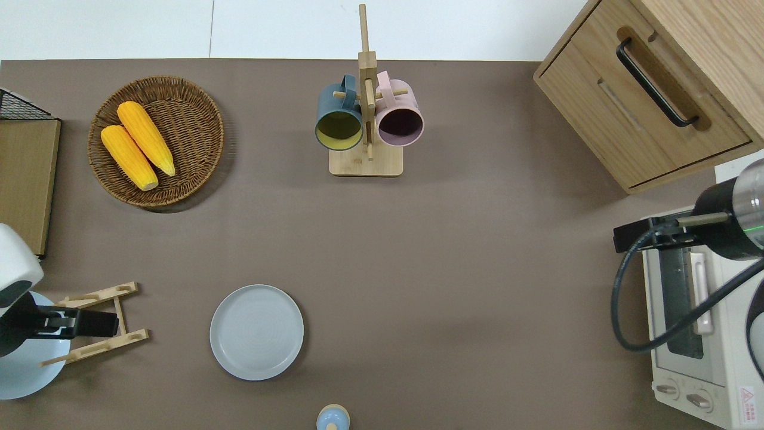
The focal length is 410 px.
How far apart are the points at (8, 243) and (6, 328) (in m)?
0.086
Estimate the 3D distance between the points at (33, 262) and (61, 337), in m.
0.136
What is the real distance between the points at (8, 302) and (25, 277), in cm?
2.8
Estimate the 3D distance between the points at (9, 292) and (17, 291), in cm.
0.5
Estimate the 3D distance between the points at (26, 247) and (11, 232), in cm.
1.9
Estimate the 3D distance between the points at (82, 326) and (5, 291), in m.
0.102
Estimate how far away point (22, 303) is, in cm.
40.1
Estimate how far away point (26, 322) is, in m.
0.401
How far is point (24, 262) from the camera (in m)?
0.355
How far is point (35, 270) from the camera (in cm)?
35.8
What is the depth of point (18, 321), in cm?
39.2
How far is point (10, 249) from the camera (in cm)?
35.6
